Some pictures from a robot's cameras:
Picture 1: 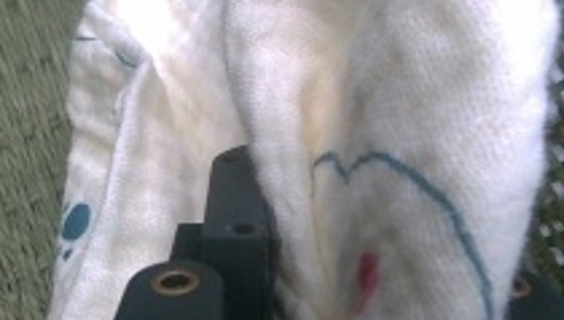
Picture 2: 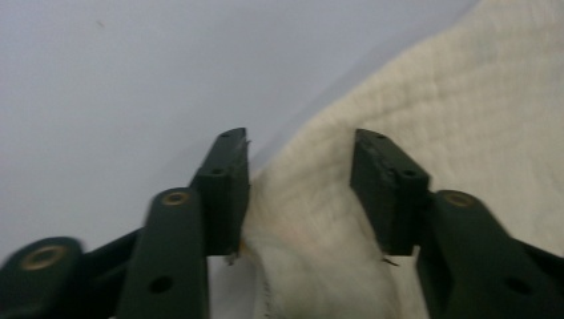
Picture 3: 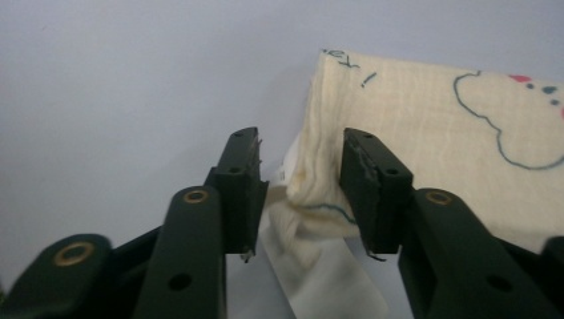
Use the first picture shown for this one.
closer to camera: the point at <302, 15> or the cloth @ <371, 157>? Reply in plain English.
The cloth @ <371, 157> is closest.

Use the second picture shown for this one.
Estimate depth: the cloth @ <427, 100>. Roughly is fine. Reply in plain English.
Approximately 12 centimetres.

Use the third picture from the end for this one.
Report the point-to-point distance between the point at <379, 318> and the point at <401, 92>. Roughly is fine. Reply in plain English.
Approximately 3 centimetres.

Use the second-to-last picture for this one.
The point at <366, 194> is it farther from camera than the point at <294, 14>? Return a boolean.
False

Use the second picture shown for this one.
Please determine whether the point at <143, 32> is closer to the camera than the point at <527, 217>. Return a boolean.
False

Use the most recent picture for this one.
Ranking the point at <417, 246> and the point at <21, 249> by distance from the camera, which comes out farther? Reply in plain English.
I'd go with the point at <21, 249>.

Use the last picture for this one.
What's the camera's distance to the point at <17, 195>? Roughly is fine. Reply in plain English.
13 centimetres.

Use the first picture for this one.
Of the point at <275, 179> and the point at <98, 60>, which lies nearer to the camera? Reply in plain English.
The point at <275, 179> sits closer.

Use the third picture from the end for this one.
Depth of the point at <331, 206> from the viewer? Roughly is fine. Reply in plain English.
Depth: 9 centimetres.

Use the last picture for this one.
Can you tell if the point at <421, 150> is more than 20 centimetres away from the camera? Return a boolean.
False

